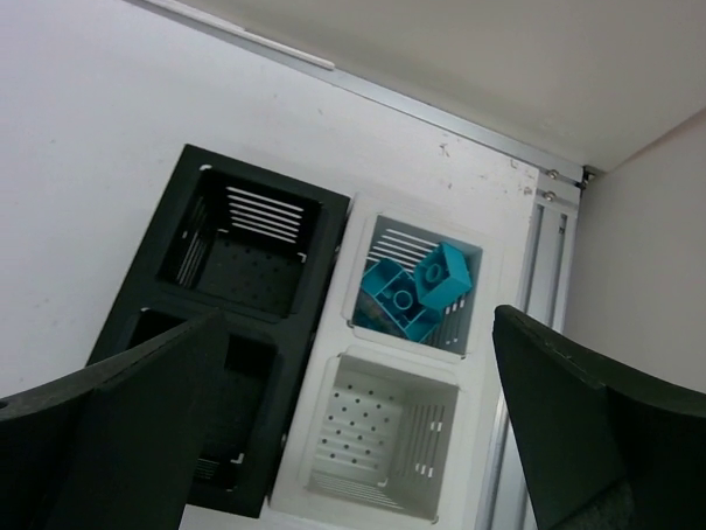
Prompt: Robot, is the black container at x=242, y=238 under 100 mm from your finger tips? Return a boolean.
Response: False

